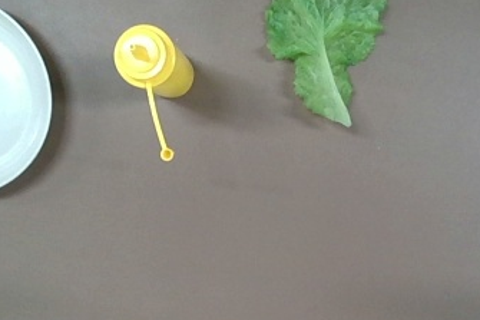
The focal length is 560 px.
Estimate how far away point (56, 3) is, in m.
0.557
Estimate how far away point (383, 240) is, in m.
0.595
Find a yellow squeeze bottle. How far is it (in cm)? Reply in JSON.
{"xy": [151, 62], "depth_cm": 42.0}
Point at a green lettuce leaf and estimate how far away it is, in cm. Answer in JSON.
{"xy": [325, 9], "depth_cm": 54.3}
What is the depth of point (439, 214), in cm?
59.0
